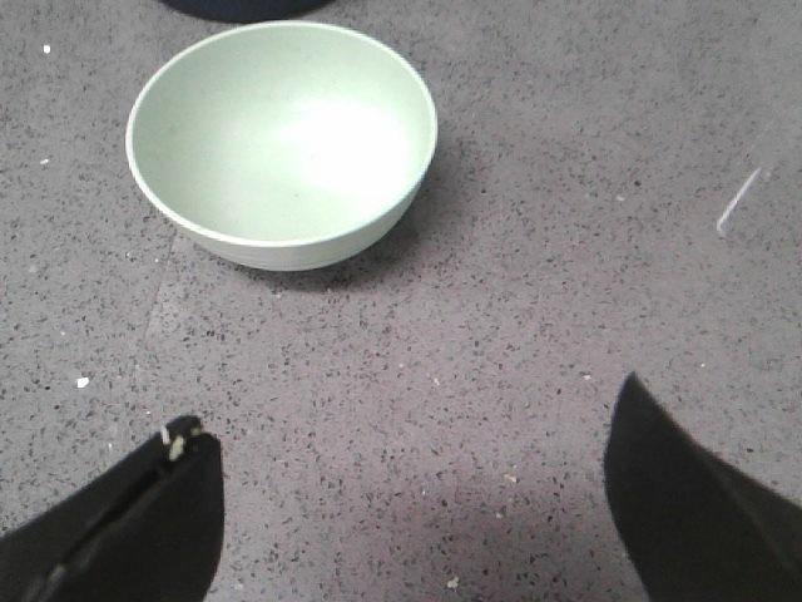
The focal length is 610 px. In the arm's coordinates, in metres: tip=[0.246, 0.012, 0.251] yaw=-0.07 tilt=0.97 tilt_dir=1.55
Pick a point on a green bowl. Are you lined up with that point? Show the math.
Green bowl: at (282, 138)
Going straight down, the gripper lands at: (439, 578)
Offset right in the image ≈ -0.069 m
Offset up in the image ≈ 0.213 m
Image right, in the arm's axes = (cos(yaw), sin(yaw)) = (cos(-0.07), sin(-0.07)) = (0.998, -0.070)
Image up, in the arm's axes = (-sin(yaw), cos(yaw)) = (0.070, 0.998)
Move = offset right × image right + offset up × image up = -0.069 × (0.998, -0.070) + 0.213 × (0.070, 0.998) = (-0.054, 0.217) m
Goal = tip + move = (0.246, 0.012) + (-0.054, 0.217) = (0.192, 0.229) m
Length of the move = √((-0.054)² + 0.217²) = 0.224 m
Lined up (within 0.02 m)? 0.224 ≥ 0.02, so no
